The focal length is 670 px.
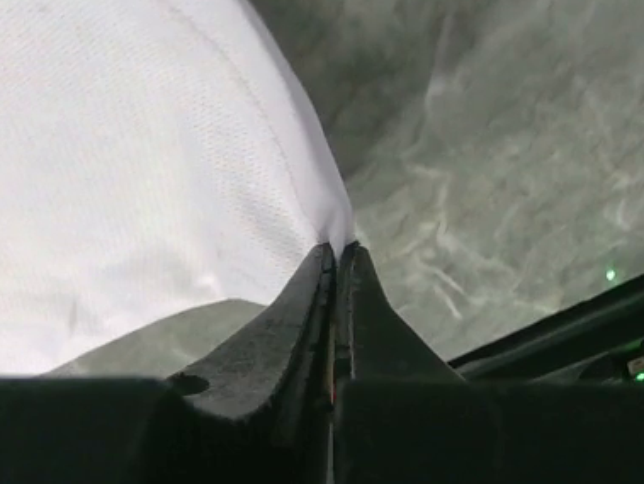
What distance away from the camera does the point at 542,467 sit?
32mm

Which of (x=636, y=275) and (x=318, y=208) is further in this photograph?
(x=636, y=275)

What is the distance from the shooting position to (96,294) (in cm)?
20.6

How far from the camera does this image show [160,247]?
0.613 feet

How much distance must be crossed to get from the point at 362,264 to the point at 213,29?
2.11 inches

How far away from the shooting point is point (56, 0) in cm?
12.3

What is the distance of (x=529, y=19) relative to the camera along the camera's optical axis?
12.6 cm

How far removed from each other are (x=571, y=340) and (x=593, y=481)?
0.224m

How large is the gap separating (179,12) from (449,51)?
0.054 metres

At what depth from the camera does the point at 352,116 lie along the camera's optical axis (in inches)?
5.89

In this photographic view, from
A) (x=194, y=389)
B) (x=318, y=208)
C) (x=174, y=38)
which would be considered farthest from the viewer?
(x=318, y=208)

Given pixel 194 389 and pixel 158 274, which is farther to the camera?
pixel 158 274

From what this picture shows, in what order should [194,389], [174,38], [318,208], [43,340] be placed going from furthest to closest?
[43,340] → [318,208] → [174,38] → [194,389]

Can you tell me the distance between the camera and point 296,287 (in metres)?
0.118

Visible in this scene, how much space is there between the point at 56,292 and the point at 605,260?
0.546ft

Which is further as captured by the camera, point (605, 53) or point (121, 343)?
point (121, 343)

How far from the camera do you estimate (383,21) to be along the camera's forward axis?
0.419 ft

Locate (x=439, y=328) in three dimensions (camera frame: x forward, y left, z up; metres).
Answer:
(0.237, -0.041, -0.030)

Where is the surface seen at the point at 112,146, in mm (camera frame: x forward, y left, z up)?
(156, 48, 22)

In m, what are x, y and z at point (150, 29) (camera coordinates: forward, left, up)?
(0.127, 0.033, 0.041)

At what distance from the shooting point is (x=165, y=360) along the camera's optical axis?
0.255 metres

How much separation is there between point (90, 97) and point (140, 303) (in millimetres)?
83
